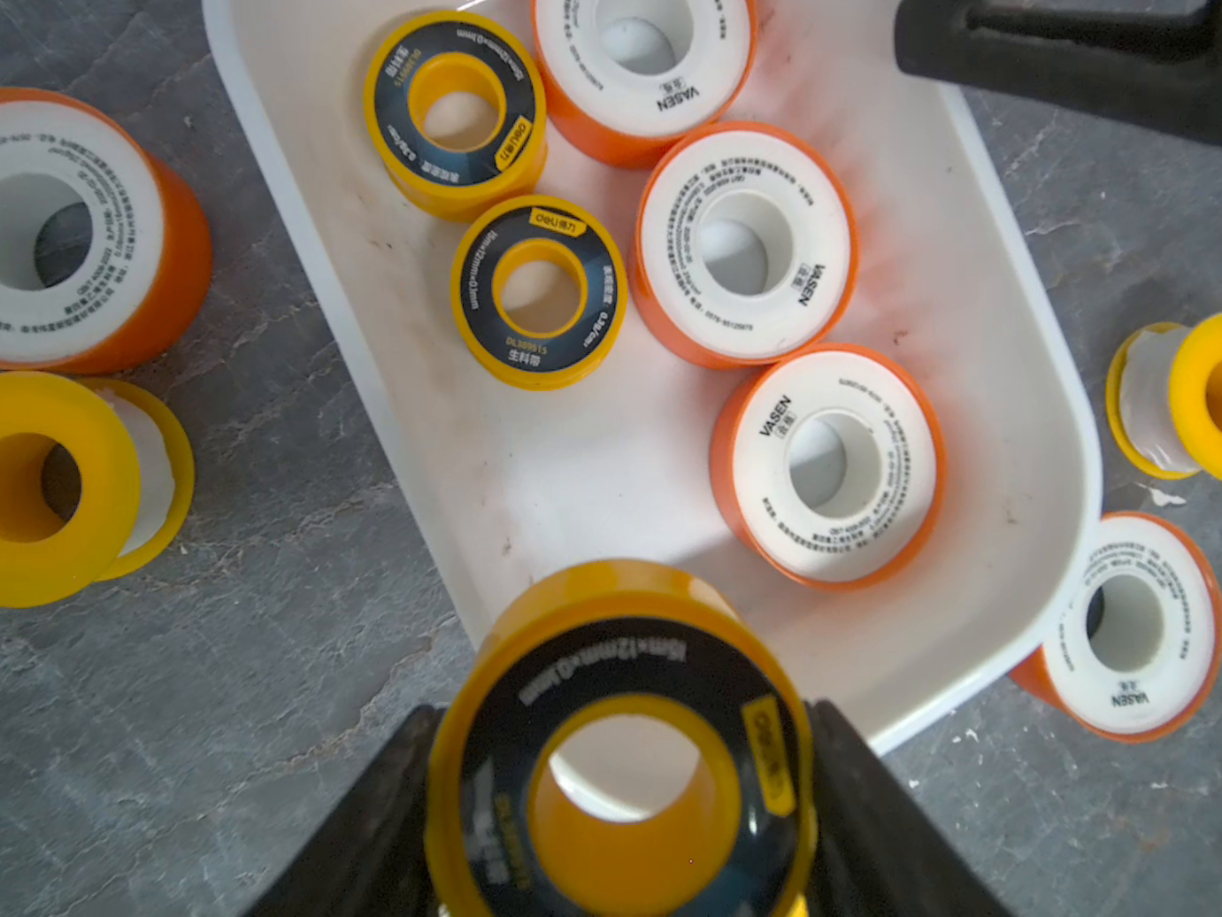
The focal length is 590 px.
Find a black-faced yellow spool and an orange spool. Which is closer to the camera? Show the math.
Black-faced yellow spool: at (621, 635), depth ≈ 8.0 cm
Orange spool: at (846, 531), depth ≈ 18.5 cm
Compare the depths: 8.0 < 18.5
Answer: black-faced yellow spool
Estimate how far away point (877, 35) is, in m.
0.17
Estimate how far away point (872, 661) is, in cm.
16.5
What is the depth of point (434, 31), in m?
0.18
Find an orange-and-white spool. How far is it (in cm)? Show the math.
Location: (14, 155)
Opposite edges: (30, 368), (47, 92)
Size in the image = √((47 − 30)² + (368 − 92)²) = 277 px
Actual size ≈ 7.1 cm
Depth = focal length × actual size / size in the image = 590 × 7.1 / 277 = 15.1 cm
